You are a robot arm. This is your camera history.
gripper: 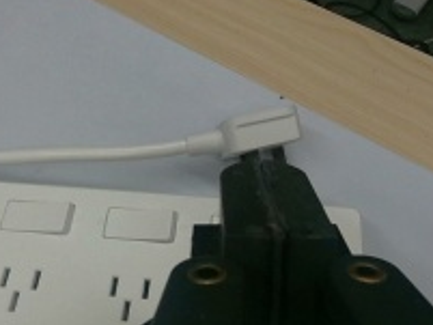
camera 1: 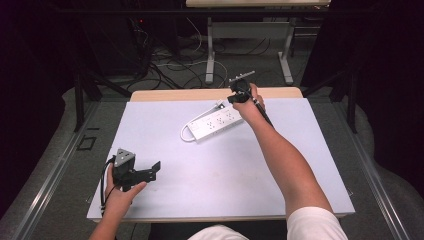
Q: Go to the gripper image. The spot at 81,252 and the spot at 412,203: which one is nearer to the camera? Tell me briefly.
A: The spot at 81,252, I think.
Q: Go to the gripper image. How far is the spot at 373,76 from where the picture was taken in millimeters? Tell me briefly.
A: The spot at 373,76 sits about 298 mm away.
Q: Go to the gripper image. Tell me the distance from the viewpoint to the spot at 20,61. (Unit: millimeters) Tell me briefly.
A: Maybe 279 mm.
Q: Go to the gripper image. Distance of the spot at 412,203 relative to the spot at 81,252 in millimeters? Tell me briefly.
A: About 156 mm, straight-line.
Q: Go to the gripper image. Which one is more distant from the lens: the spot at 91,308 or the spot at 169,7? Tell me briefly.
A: My answer is the spot at 169,7.
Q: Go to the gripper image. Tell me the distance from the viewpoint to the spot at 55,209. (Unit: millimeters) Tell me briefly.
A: The spot at 55,209 sits about 198 mm away.
